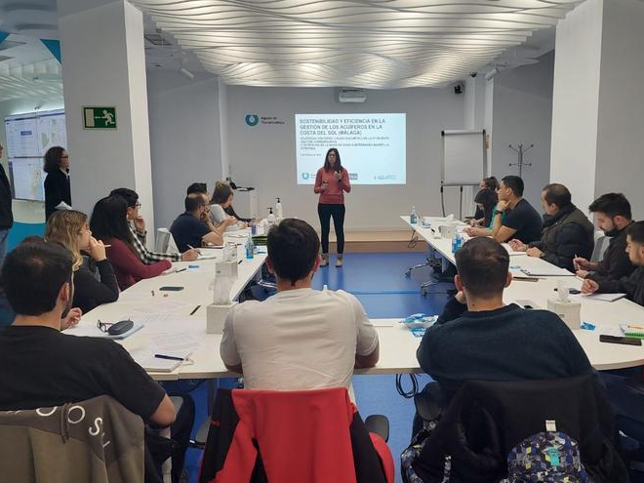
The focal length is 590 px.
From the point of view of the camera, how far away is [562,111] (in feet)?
20.1

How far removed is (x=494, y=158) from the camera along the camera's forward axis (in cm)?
1010

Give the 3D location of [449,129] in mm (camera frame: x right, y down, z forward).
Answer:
(2500, -2199, 11492)

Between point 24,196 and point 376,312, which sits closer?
point 376,312

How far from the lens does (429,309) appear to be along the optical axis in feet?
19.3

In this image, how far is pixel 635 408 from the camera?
7.73 ft

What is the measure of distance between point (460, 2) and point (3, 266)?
179 inches

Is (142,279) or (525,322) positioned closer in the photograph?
(525,322)

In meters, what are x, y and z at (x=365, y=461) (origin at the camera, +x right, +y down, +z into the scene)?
(0.13, 0.63, 1.70)

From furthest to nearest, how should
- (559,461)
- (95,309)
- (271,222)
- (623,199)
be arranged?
(271,222) > (623,199) > (95,309) > (559,461)

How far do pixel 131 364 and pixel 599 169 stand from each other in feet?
16.0

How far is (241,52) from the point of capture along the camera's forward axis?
294 inches

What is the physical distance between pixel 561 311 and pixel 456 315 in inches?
26.2

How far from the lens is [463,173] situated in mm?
10573

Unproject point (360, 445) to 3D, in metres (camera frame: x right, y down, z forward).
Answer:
(0.11, 0.59, 1.71)

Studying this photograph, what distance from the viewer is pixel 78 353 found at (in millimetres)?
1619

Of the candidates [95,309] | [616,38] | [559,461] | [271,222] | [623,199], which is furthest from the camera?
[271,222]

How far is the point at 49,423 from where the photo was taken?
5.09ft

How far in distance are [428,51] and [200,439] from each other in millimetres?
6318

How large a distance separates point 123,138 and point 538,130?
727 centimetres

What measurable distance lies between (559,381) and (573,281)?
2284 millimetres

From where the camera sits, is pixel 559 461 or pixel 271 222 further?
pixel 271 222

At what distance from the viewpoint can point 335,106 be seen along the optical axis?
11.4 m
